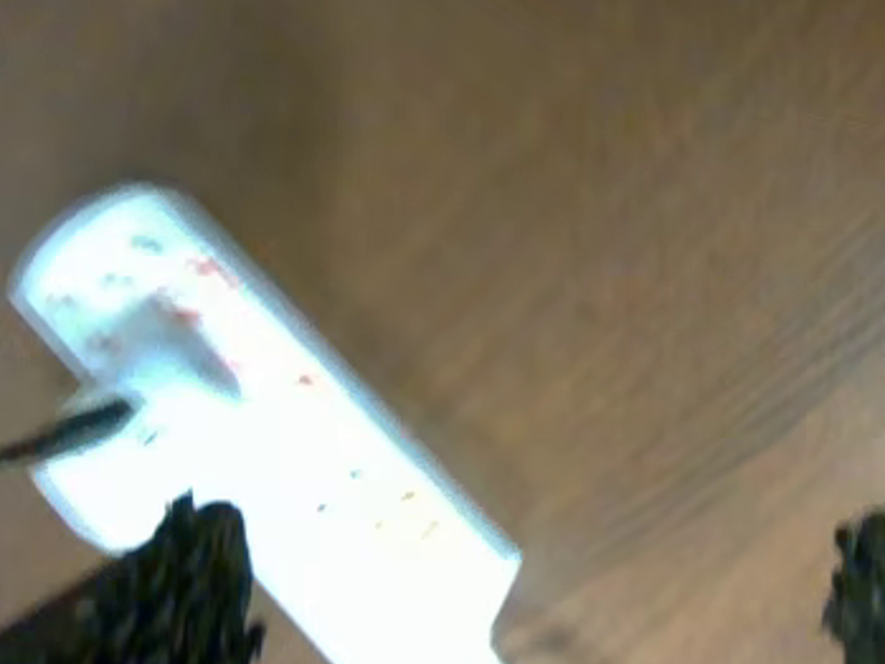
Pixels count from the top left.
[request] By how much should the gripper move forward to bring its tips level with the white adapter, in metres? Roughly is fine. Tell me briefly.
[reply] Approx. 0.15m.
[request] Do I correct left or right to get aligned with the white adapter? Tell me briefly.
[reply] Confirmed: left.
